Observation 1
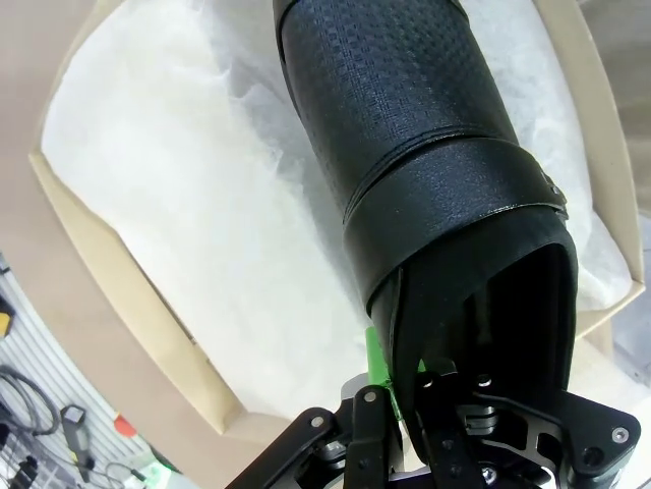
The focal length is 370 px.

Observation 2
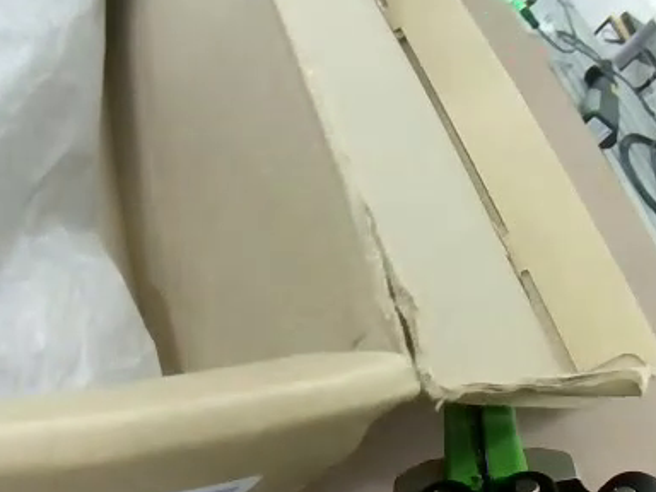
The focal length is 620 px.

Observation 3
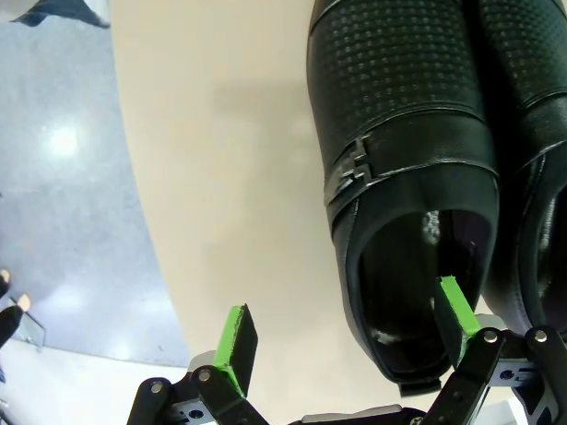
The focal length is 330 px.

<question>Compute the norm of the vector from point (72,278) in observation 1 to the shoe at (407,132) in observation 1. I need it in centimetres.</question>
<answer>The distance is about 38.8 cm.</answer>
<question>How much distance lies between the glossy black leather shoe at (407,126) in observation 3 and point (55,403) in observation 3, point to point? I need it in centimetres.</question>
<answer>Roughly 320.4 cm in a straight line.</answer>
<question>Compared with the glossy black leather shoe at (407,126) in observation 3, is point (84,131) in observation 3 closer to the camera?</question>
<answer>no</answer>
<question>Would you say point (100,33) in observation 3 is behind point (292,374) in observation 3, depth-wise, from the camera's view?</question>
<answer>yes</answer>
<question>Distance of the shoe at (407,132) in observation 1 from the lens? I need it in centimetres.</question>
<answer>The camera is 9.5 cm from the shoe at (407,132) in observation 1.</answer>
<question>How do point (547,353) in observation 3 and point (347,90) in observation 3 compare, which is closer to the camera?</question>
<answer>Point (547,353) in observation 3, I think.</answer>
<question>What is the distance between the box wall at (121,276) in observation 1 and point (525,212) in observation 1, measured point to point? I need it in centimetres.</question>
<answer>32.0 cm</answer>
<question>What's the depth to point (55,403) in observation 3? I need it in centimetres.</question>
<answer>202.5 cm.</answer>
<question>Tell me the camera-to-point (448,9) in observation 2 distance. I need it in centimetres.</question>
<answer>Close to 34.9 cm.</answer>
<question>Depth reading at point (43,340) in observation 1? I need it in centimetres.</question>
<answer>Looks like 50.8 cm.</answer>
